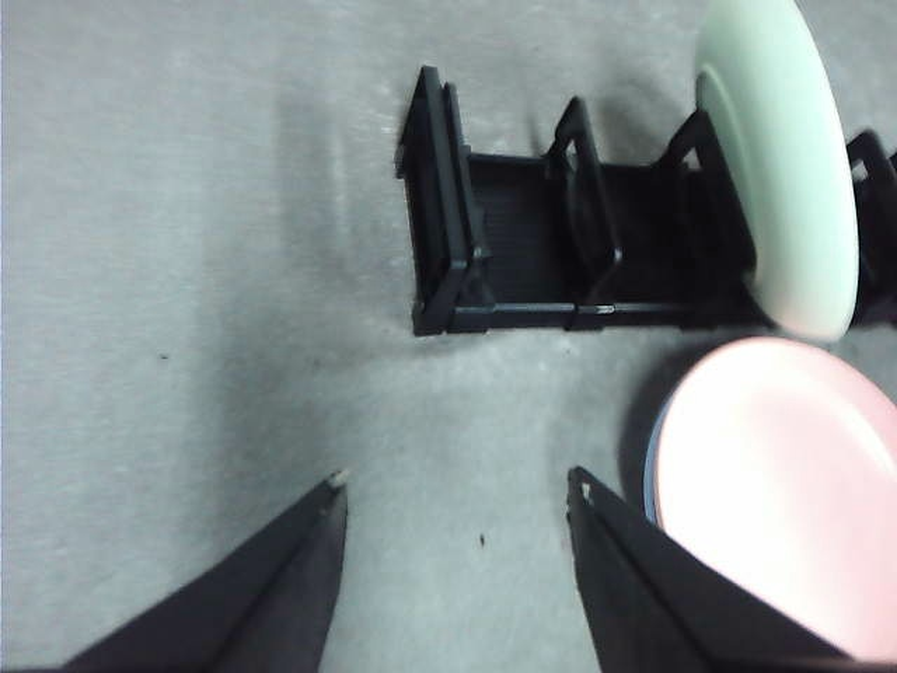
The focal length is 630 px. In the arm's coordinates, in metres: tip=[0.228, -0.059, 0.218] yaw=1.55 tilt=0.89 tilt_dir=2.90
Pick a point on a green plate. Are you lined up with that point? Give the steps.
Green plate: pixel (785, 154)
Where the gripper would land if it went straight down: (353, 605)
Gap right in the picture ≈ 0.153 m
Gap up in the picture ≈ 0.163 m
Picture right, in the arm's axes = (cos(yaw), sin(yaw)) = (cos(1.55), sin(1.55)) = (0.021, 1.000)
Picture up, in the arm's axes = (-sin(yaw), cos(yaw)) = (-1.000, 0.021)
Move = gap right × picture right + gap up × picture up = 0.153 × (0.021, 1.000) + 0.163 × (-1.000, 0.021) = (-0.160, 0.156) m
New position = tip + move = (0.228, -0.059) + (-0.160, 0.156) = (0.068, 0.097) m
Length of the move = √((-0.160)² + 0.156²) = 0.223 m
Lined up (within 0.02 m)? 0.223 ≥ 0.02, so no
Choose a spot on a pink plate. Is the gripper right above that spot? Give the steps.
Pink plate: pixel (777, 477)
Where the gripper would land if it went straight down: (353, 605)
Gap right in the picture ≈ 0.242 m
Gap up in the picture ≈ 0.074 m
Picture right, in the arm's axes = (cos(yaw), sin(yaw)) = (cos(1.55), sin(1.55)) = (0.021, 1.000)
Picture up, in the arm's axes = (-sin(yaw), cos(yaw)) = (-1.000, 0.021)
Move = gap right × picture right + gap up × picture up = 0.242 × (0.021, 1.000) + 0.074 × (-1.000, 0.021) = (-0.069, 0.244) m
New position = tip + move = (0.228, -0.059) + (-0.069, 0.244) = (0.159, 0.185) m
Length of the move = √((-0.069)² + 0.244²) = 0.254 m
Lined up (within 0.02 m)? 0.254 ≥ 0.02, so no
